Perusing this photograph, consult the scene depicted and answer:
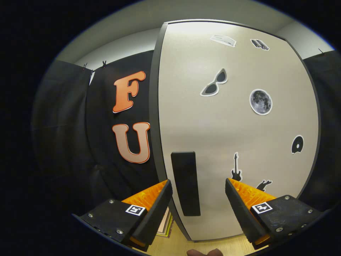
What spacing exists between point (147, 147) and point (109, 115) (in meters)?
0.38

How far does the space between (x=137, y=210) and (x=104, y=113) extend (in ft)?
2.79

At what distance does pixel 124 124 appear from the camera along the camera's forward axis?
0.72m

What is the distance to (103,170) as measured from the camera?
0.74 metres

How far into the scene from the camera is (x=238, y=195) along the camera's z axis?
84mm

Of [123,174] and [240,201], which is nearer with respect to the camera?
[240,201]

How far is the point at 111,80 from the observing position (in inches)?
30.20

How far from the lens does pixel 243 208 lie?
6.1 cm

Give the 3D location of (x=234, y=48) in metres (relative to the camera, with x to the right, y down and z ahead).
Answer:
(0.095, -0.161, 0.131)

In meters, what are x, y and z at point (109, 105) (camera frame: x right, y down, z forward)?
(-0.455, -0.181, 0.753)

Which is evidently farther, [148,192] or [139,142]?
[139,142]

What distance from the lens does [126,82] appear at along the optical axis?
73.2cm

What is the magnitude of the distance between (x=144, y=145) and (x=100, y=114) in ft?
1.46

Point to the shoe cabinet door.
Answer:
(235, 124)

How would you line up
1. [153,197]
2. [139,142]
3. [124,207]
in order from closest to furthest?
[124,207]
[153,197]
[139,142]

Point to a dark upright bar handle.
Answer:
(186, 183)

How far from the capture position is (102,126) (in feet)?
2.48

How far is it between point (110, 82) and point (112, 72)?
0.12 m

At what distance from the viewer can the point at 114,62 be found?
788 mm
